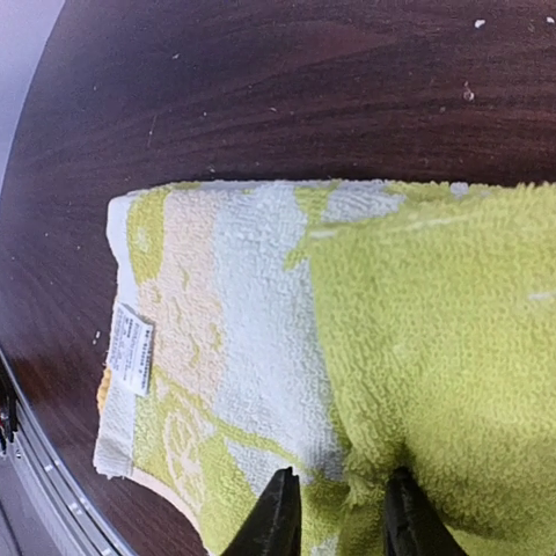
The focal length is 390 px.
Would a small pan to the left move the lime-green towel at (462, 307) closer to the edge of the picture?
(A) no
(B) yes
Answer: (B) yes
If air were blown at the lime-green towel at (462, 307) from the outside inward toward the photo's middle, which way would the lime-green towel at (462, 307) be pushed, right or left?
(A) right
(B) left
Answer: (B) left
Would someone who claims the small white tag at (130, 350) lies right of the image centre be mistaken?
(A) no
(B) yes
Answer: (B) yes
